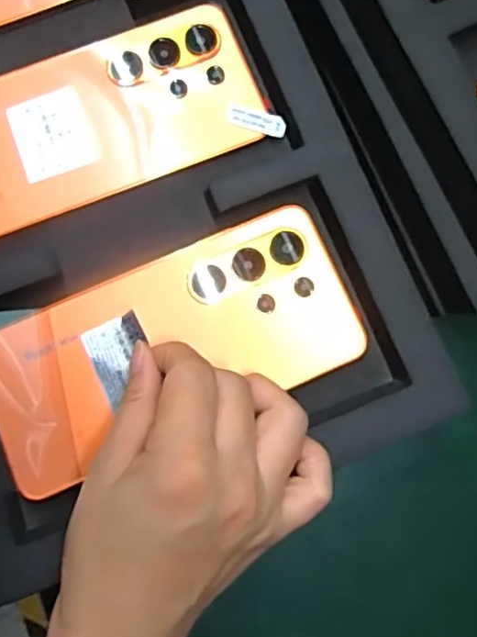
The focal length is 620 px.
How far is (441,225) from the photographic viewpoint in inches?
11.64

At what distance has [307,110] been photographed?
0.944 feet

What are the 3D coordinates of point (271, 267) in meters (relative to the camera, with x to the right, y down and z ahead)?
(0.015, -0.025, 0.296)

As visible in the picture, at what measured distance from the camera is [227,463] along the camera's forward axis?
0.796 feet

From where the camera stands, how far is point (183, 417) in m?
0.234

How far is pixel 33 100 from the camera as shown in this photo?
0.931ft

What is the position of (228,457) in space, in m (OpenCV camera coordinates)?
(-0.005, 0.049, 0.244)

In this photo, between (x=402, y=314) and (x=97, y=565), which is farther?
(x=402, y=314)

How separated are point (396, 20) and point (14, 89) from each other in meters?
0.182

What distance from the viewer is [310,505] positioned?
0.266 metres

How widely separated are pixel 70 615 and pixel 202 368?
9.7 centimetres

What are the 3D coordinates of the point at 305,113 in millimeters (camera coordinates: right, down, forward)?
(32, -98, 288)

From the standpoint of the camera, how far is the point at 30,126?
0.285 m

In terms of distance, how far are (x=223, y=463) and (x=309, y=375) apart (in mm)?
75

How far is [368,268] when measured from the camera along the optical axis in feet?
0.960

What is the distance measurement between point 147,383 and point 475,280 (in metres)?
0.153

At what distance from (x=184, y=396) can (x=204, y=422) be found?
0.038 ft

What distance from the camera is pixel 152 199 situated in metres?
0.298
